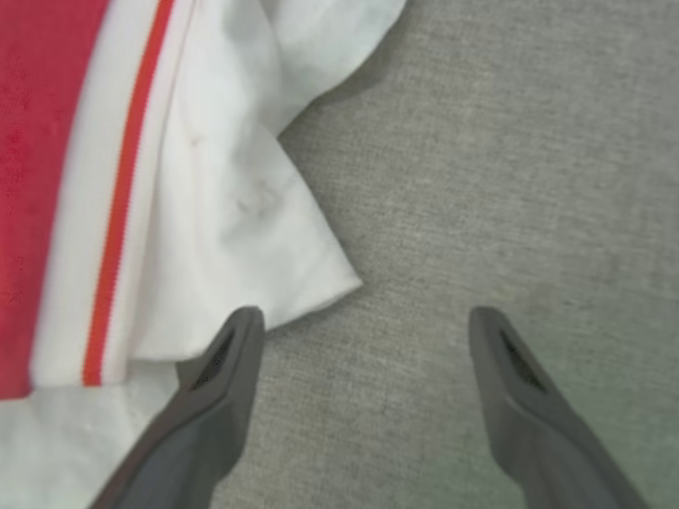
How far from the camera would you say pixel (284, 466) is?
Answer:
13.1 cm
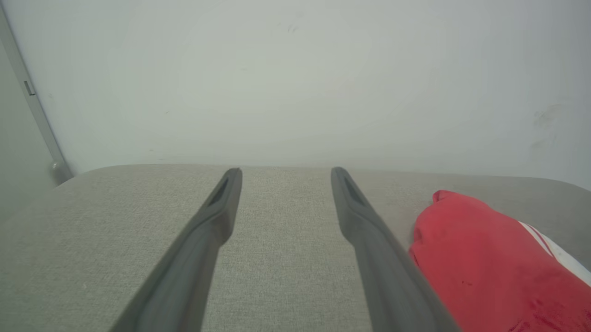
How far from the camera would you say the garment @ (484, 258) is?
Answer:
20.0 cm
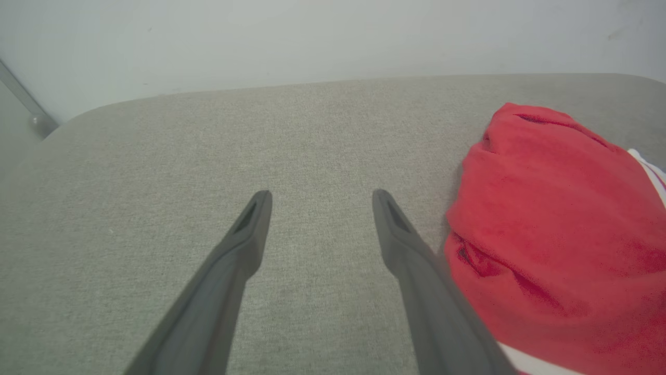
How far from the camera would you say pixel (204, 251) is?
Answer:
20.0 cm
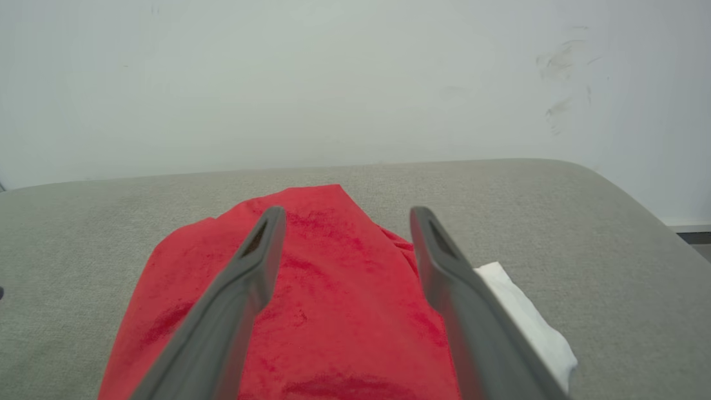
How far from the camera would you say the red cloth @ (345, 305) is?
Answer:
22.2 cm
